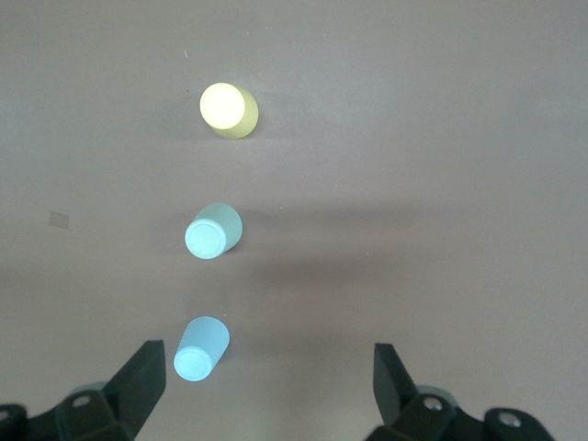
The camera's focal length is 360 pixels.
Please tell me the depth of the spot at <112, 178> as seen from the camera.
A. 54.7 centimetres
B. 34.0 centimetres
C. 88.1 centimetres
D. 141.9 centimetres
A
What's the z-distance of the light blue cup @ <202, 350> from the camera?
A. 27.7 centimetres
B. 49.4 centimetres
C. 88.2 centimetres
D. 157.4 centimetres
B
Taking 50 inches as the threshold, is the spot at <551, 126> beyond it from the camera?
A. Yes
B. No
B
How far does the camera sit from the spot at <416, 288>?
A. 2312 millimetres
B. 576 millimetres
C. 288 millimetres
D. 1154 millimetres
B
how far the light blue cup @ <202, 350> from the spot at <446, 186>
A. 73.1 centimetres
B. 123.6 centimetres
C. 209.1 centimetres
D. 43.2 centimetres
D
